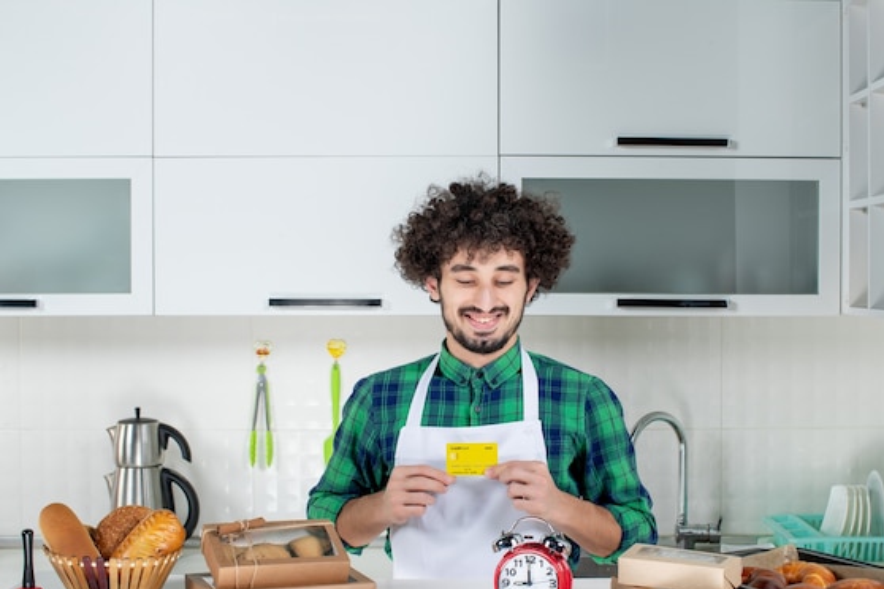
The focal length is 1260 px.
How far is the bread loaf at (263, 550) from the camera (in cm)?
156.6
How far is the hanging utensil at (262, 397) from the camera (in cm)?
308.8
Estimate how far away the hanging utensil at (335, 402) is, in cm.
306.8
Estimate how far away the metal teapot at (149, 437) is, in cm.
292.0
